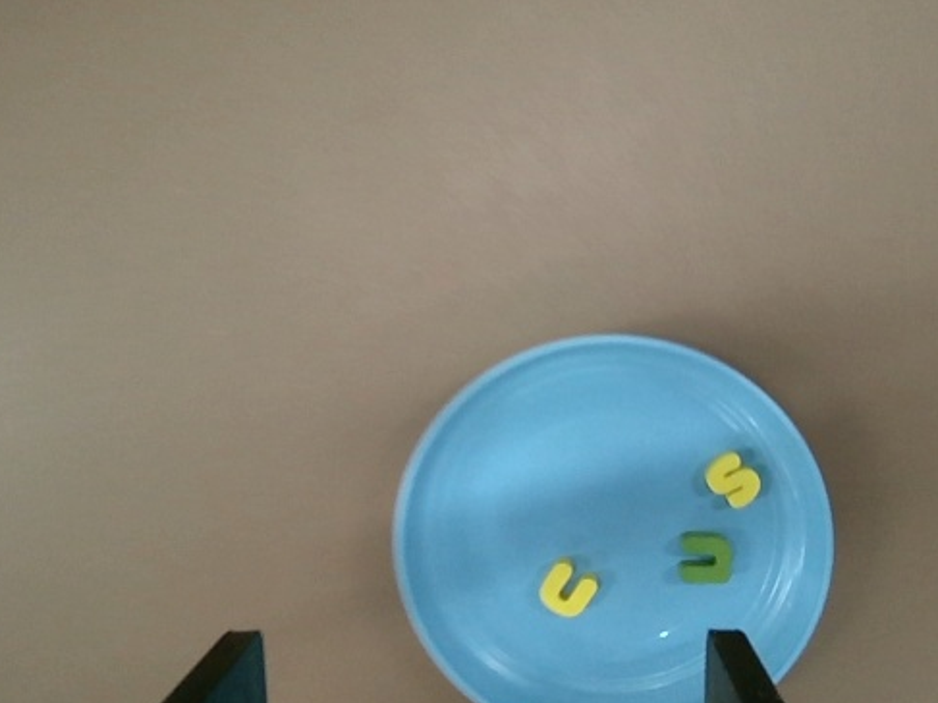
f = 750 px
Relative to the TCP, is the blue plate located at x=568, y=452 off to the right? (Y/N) Y.
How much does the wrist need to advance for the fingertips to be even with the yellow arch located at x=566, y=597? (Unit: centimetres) Estimated 18.9 centimetres.
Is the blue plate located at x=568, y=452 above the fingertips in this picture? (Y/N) Y.
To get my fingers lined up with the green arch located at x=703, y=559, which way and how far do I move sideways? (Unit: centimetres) Estimate: 9.0 centimetres right.
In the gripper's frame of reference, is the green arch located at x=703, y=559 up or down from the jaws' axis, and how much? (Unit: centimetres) It's 4.7 centimetres down in the gripper's frame.
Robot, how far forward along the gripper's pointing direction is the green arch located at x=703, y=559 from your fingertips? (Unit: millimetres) Around 188 millimetres forward.
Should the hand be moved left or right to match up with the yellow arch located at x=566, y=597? Right, no doubt.
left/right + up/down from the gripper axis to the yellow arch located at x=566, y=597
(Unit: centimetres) Move 2.5 centimetres right and 6.7 centimetres down.
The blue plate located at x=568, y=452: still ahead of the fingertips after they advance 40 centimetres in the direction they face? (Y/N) N.
